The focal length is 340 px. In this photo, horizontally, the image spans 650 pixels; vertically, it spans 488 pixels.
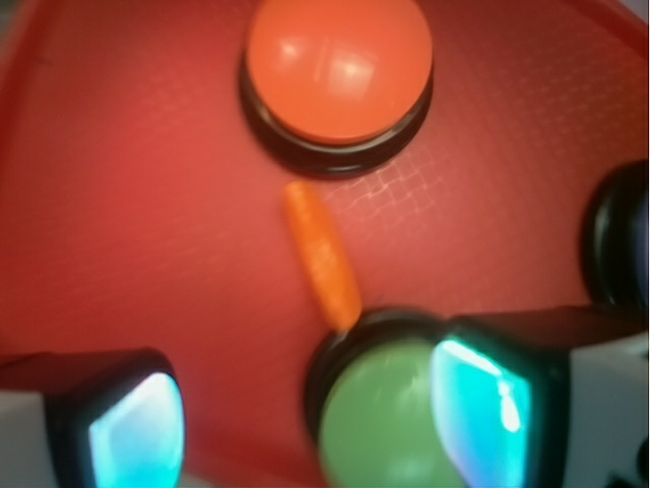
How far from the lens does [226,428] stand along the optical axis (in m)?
0.151

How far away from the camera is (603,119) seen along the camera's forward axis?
0.150 meters

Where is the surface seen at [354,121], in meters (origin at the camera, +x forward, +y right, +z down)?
(0.126, 0.017, -0.048)

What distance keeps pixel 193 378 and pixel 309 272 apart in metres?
0.073

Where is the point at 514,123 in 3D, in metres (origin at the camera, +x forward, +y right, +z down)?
(0.151, 0.096, -0.059)

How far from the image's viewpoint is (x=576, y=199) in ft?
0.494

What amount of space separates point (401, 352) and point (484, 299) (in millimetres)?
55

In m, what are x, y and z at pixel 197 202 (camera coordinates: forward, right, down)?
(0.151, -0.050, -0.021)

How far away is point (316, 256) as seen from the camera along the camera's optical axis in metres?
0.136

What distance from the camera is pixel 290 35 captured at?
4.94 inches

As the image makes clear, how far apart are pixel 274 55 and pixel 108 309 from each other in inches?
5.21

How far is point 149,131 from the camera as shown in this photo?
0.151m

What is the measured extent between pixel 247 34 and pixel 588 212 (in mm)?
182

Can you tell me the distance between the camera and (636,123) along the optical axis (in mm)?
150

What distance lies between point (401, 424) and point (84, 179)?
0.568ft

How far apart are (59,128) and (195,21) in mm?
82

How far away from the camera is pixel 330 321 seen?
0.150 meters

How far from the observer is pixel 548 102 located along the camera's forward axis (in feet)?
0.494
